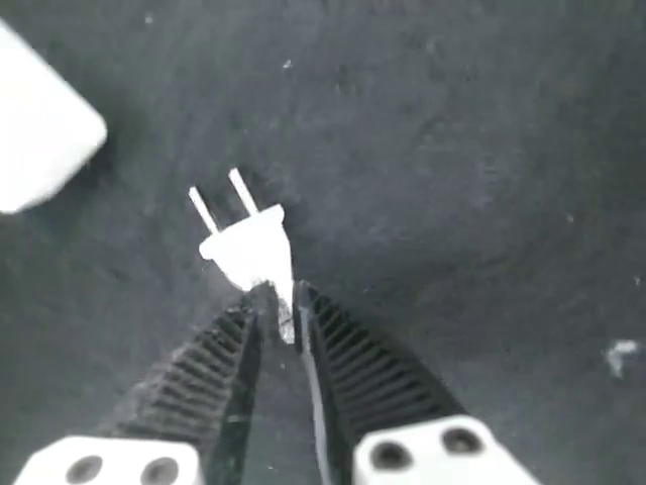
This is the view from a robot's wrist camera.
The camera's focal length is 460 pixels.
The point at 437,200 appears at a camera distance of 132 mm.
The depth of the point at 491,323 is 146 mm.
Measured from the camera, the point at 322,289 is 143 mm away.
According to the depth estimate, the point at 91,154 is 127 mm from the camera.
